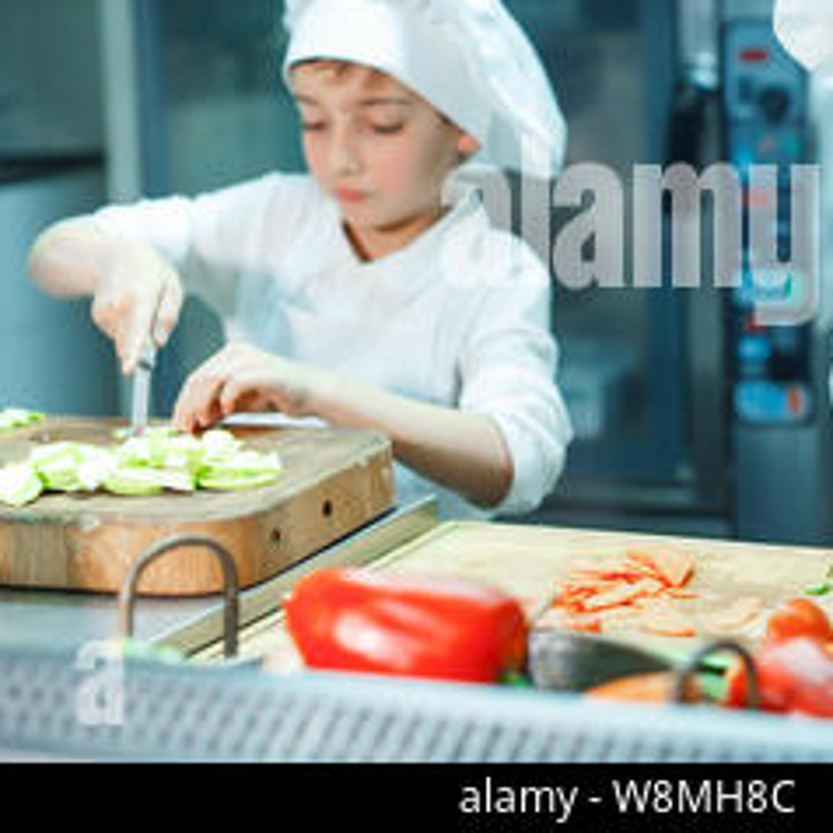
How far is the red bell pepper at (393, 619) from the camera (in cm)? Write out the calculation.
Edges: (285, 614), (529, 637)
Real span ≈ 13.7 cm
Span in the image = √((529 - 285)² + (637 - 614)²) = 245 px
Focal length ≈ 1850 px
Distance from the camera = focal length · real span / span in the image = 1850 · 13.7 / 245 = 103.4 cm
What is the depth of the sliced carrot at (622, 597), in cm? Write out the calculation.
Edges: (581, 602), (664, 590)
Real span ≈ 6.2 cm
Span in the image = √((664 - 581)² + (602 - 590)²) = 84 px
Distance from the camera = focal length · real span / span in the image = 1850 · 6.2 / 84 = 136.5 cm
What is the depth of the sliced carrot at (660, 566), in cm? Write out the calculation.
Edges: (627, 559), (695, 565)
Real span ≈ 5.3 cm
Span in the image = √((695 - 627)² + (565 - 559)²) = 68 px
Distance from the camera = focal length · real span / span in the image = 1850 · 5.3 / 68 = 144.2 cm
